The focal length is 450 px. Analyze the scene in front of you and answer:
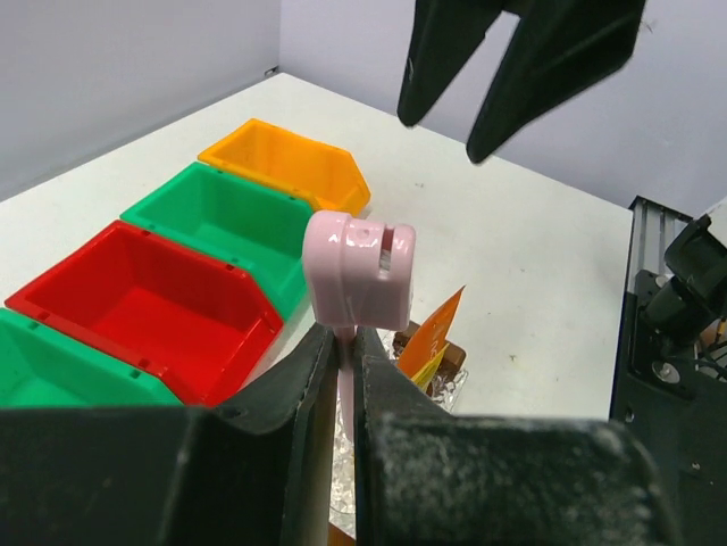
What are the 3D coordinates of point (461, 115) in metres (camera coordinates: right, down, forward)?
(0.182, -0.294, 0.806)

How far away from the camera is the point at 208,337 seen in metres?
0.433

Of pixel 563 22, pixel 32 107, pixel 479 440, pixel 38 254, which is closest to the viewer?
pixel 479 440

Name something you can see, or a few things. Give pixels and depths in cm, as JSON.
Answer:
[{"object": "slim pink toothbrush", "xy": [357, 271], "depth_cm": 8.5}]

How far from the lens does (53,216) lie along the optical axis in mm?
512

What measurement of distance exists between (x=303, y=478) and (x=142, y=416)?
1.14 inches

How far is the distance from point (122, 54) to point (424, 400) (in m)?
0.715

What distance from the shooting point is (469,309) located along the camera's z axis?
518 millimetres

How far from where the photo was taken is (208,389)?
1.152ft

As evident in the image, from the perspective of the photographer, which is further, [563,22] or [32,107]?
[32,107]

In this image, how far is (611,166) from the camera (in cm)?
74.1

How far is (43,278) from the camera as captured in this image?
35.3 cm

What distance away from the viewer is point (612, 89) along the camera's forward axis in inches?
26.70

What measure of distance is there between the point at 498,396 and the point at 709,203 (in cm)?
54.9

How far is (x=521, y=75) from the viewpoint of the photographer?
166 millimetres

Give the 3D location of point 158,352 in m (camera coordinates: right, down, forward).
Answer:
(-0.188, 0.069, 0.413)

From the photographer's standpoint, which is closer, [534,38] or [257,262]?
[534,38]

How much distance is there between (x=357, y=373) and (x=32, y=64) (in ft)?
2.082
